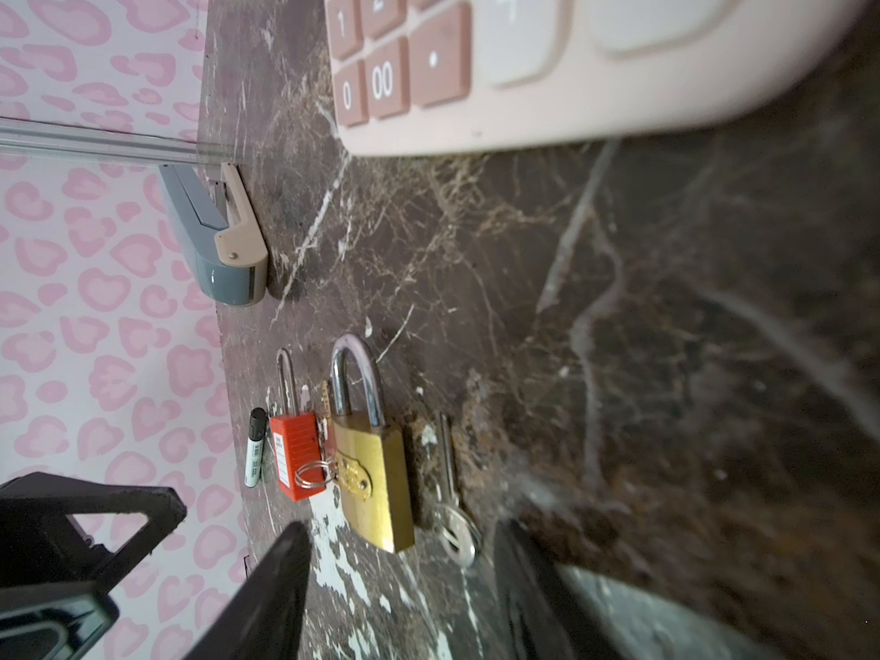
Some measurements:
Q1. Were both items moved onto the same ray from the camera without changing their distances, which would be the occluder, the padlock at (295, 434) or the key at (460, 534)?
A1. The key

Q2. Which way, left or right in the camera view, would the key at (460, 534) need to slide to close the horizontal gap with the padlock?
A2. Left

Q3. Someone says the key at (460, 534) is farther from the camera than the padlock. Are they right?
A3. No

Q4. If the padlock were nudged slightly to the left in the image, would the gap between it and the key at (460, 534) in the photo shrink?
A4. No

